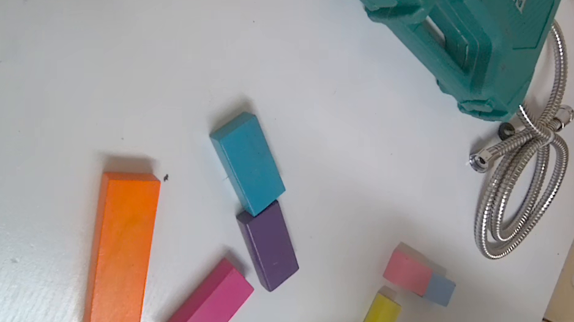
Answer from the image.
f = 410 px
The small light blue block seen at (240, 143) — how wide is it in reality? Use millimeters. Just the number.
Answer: 31
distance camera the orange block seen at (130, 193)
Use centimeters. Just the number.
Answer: 22.3
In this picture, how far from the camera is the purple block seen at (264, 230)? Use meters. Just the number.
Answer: 0.289
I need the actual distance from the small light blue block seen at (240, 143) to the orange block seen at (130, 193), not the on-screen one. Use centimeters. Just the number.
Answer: 7.1
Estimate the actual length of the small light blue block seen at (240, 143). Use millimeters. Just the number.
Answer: 62
